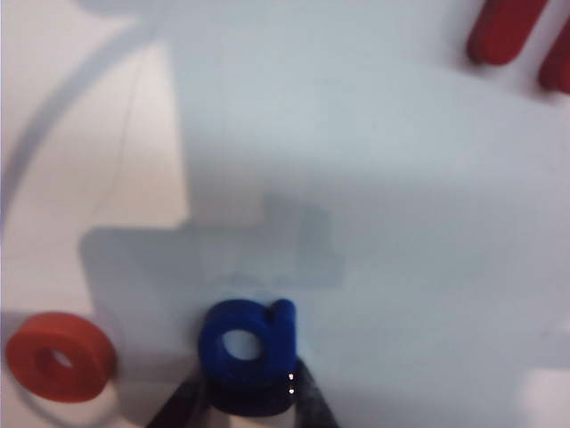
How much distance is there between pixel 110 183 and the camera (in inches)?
2.93

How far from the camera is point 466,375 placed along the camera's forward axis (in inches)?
3.75

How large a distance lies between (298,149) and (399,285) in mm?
36

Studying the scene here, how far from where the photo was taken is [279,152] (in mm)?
71

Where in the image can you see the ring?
[61,356]

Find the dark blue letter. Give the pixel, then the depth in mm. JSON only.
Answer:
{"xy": [248, 349], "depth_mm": 89}

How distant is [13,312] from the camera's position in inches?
3.49

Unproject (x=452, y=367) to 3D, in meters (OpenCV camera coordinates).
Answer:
(0.038, 0.036, 0.094)

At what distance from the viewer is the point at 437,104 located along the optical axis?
6.7cm

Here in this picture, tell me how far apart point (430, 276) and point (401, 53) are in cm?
4.4

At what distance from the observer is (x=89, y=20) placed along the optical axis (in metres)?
0.062

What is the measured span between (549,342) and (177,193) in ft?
0.283

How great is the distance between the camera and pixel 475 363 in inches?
3.68

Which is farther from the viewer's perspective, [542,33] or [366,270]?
[366,270]

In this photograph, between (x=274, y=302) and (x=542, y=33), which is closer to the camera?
(x=542, y=33)

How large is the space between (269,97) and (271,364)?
54mm

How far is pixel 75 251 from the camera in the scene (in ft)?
0.267

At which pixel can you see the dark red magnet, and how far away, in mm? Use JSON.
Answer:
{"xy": [504, 31], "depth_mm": 59}

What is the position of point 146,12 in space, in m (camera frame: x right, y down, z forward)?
(-0.022, -0.030, 0.062)
